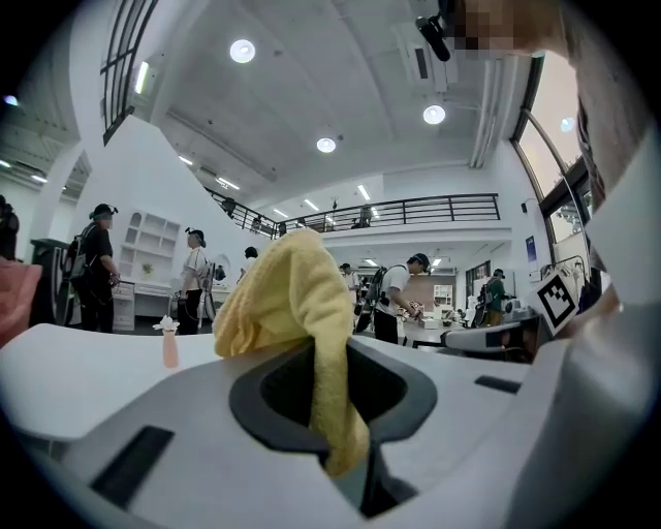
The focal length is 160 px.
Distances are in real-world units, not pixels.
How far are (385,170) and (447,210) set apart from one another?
2.579 metres

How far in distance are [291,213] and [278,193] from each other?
8.052 ft

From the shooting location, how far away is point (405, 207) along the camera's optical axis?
179.65 inches

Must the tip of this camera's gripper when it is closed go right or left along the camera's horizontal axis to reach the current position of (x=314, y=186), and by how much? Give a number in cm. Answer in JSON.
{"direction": "left", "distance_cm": 62.4}

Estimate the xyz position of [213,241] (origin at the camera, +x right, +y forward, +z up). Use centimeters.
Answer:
(-278.6, 327.6, 47.2)

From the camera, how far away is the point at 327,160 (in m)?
5.776

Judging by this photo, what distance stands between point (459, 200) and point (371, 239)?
9.778ft

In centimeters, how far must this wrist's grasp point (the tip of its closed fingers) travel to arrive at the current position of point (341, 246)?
509.8

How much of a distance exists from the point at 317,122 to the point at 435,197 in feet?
14.852

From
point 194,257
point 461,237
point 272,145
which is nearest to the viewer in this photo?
point 194,257

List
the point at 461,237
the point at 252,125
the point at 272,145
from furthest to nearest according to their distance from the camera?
the point at 272,145, the point at 252,125, the point at 461,237

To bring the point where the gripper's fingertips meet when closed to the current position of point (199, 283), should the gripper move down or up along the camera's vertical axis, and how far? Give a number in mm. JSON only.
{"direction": "down", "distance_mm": 268}

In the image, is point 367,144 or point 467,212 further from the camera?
point 367,144

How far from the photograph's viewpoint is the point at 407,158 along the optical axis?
4567 millimetres

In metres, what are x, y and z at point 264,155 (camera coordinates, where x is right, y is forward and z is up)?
(-2.709, 5.678, 4.513)

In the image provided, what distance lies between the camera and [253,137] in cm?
476.4

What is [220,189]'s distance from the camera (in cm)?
745.2

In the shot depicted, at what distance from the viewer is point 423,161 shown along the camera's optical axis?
4325 millimetres

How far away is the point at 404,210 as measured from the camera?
4.557 m

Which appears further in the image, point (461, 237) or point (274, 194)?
point (274, 194)

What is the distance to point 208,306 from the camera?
1.936m

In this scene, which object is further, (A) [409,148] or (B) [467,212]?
(A) [409,148]

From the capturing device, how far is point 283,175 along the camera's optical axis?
684.3 cm

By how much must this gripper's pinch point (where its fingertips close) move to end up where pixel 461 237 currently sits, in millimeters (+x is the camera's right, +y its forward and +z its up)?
(3519, 3277, 680)

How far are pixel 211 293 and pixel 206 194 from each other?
261.7cm

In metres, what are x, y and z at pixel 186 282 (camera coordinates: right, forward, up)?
(-1.885, 1.645, -0.292)

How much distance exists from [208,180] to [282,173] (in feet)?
13.742
